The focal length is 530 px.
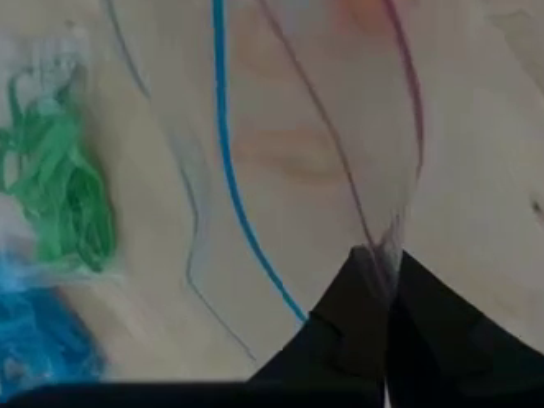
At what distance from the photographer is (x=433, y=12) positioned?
0.892 feet

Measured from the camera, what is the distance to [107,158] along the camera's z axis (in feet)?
1.13

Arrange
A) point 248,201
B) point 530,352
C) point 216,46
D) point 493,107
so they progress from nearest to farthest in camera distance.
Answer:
point 530,352 < point 493,107 < point 216,46 < point 248,201

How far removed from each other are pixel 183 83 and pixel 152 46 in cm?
2.7

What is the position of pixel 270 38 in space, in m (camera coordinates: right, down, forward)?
(0.000, -0.093, 0.296)

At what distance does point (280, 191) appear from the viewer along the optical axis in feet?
1.07

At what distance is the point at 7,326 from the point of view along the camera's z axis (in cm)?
38.1

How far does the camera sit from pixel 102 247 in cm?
35.5

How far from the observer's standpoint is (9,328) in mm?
381

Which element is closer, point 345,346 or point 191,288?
point 345,346

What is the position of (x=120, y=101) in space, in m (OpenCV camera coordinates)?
(-0.089, -0.062, 0.329)

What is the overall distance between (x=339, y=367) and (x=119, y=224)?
12.36 inches

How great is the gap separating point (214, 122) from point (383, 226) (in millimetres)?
118

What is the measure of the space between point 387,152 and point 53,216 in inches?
8.05

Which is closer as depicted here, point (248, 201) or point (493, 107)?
point (493, 107)

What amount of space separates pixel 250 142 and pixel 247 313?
0.377 ft

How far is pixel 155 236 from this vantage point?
1.162 ft

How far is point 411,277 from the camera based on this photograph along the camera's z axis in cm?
8.7

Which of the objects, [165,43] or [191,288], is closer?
[165,43]

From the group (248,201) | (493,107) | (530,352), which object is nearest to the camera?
(530,352)

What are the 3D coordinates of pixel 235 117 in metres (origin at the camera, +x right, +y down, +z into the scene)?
(-0.020, -0.051, 0.316)

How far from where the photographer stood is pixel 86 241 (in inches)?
13.73

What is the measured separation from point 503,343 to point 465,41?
0.24m
